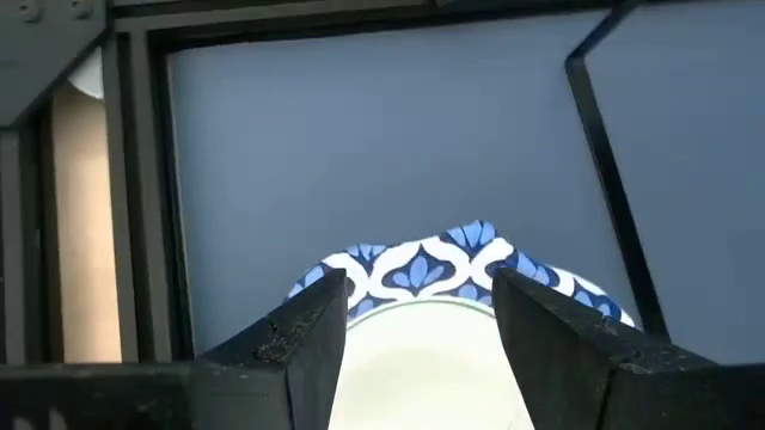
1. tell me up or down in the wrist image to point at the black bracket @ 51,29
up
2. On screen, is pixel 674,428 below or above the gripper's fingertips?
below
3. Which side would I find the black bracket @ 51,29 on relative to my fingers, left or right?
left
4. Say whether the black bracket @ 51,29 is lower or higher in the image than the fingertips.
higher
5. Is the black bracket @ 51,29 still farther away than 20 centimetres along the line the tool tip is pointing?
nope
